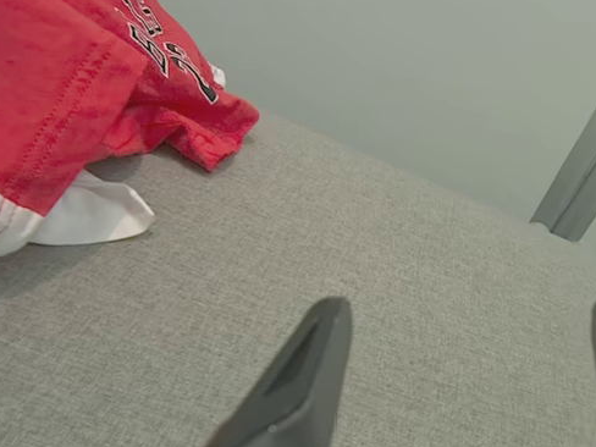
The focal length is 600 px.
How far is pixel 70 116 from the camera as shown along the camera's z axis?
0.799ft

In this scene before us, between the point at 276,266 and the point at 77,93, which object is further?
the point at 276,266

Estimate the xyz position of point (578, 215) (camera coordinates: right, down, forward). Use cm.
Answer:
(36.0, -1.5, 72.0)

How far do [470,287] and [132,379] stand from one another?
0.18 meters

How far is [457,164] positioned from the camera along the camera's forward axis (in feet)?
2.38

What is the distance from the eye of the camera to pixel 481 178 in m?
0.73

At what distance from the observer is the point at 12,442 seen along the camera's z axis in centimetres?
20.3

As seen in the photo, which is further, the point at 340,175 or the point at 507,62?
the point at 507,62

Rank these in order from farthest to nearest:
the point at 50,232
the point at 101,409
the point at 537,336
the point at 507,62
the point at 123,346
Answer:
1. the point at 507,62
2. the point at 537,336
3. the point at 50,232
4. the point at 123,346
5. the point at 101,409

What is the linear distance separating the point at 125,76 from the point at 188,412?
13.0cm

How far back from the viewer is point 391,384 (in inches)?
9.95

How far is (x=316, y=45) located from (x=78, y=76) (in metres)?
0.49

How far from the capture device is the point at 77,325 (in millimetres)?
245

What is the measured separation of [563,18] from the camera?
0.62 m

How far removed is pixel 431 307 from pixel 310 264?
6.6 centimetres

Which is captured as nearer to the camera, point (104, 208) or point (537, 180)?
point (104, 208)

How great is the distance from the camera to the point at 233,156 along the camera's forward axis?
0.38m

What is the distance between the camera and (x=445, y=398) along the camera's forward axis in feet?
0.83

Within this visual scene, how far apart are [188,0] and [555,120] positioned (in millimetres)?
429

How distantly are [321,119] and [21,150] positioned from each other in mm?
533

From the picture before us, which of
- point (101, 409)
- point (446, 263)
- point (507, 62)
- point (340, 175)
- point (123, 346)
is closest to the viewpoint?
point (101, 409)

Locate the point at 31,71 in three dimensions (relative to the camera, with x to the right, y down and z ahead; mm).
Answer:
(-91, -53, 242)

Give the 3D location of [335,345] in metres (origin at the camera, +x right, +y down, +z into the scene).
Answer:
(0.006, 0.019, 0.095)
